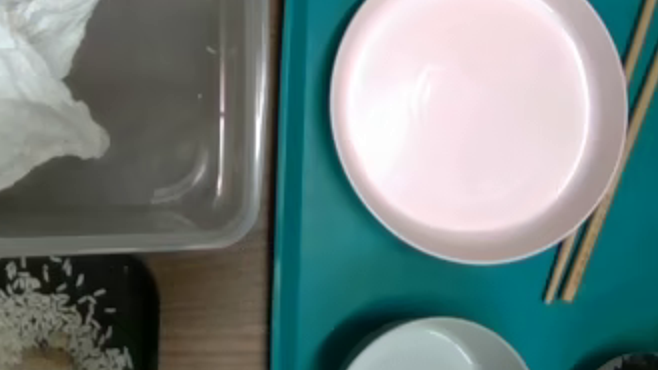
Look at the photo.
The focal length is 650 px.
is the camera less than 20 centimetres away from the point at <627, 77>
Reply YES or NO. -> NO
Give the depth of the point at <141, 9> relative to the camera. Report lengths in cm. Tell me briefly. -> I'd estimate 36.3 centimetres.
I'm wondering how far the point at <291, 63> is from the point at <467, 9>. Report lengths in cm. Tell me briefly. -> roughly 11.6 centimetres
What's the depth of the point at <489, 221> in this frame? Report lengths in cm. Tell me briefly. -> It's roughly 40.6 centimetres from the lens.
In this image, is the point at <577, 163> over 30 centimetres away from the camera? Reply YES or NO. -> YES
